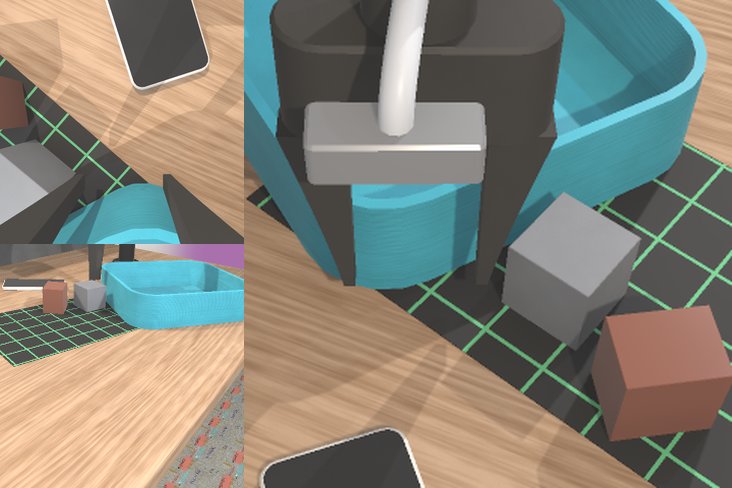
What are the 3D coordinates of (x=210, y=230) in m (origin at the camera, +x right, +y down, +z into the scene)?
(0.039, 0.048, 0.080)

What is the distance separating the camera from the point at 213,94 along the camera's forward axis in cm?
17.5

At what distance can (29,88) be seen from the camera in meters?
0.188

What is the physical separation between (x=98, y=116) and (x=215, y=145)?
0.392 ft

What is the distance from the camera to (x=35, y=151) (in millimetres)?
172

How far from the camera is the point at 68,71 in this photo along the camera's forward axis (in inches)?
7.28

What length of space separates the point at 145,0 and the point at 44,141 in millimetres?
165

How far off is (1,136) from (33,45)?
9.5cm

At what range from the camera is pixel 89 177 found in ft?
0.618

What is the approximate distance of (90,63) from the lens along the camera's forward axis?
183mm

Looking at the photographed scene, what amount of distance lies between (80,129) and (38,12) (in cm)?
11.9

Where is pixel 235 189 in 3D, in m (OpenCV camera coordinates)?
(0.114, 0.068, 0.179)

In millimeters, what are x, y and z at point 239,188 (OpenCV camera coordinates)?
(118, 67, 179)

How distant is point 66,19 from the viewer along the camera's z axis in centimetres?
18.2

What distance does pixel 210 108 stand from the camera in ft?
0.578

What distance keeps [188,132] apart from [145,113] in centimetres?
4.7

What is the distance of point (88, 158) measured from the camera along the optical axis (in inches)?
7.37
